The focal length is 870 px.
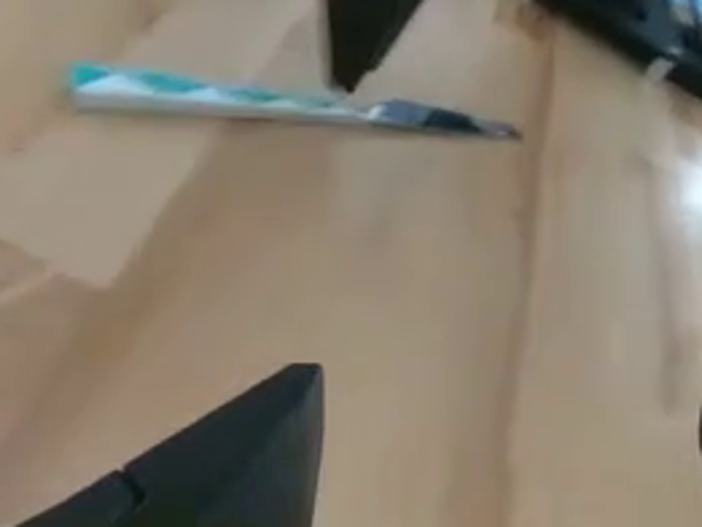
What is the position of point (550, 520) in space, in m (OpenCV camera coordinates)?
(0.066, 0.085, 0.285)

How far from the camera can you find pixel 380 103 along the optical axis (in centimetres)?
40.4

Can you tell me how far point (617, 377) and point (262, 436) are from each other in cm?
29.4

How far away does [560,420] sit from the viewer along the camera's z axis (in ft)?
1.044

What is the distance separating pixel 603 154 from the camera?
1.573ft

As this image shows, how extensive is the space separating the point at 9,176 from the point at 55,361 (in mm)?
68

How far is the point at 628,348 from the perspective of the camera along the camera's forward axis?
0.368 meters

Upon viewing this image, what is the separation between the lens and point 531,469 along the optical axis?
29.6 cm

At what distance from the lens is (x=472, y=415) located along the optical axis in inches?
11.83

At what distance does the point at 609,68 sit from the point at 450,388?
342 millimetres

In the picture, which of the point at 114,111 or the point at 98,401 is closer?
the point at 98,401

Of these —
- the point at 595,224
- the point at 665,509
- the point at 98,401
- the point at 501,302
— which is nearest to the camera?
the point at 98,401

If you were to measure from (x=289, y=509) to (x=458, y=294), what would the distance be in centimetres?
25.4

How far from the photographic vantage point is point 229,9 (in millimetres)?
398

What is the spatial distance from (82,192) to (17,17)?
0.085m

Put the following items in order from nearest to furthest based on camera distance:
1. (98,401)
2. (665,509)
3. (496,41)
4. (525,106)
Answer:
1. (98,401)
2. (665,509)
3. (525,106)
4. (496,41)

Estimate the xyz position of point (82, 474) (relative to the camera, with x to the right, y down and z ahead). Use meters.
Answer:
(-0.066, 0.052, 0.226)

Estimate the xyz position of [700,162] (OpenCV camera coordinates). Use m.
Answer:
(0.224, -0.065, 0.538)

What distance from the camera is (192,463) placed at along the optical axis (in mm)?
79

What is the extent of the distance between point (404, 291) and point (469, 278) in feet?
0.119

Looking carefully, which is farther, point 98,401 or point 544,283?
point 544,283

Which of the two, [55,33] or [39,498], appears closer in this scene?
[39,498]

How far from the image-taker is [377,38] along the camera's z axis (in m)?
0.328
